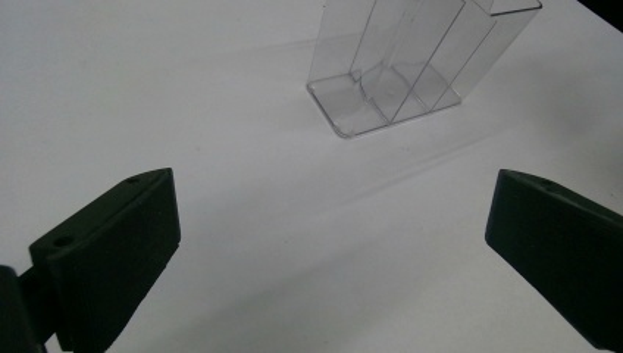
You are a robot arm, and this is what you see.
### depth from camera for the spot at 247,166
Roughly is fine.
0.19 m

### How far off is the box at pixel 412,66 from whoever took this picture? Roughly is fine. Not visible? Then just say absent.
0.18 m

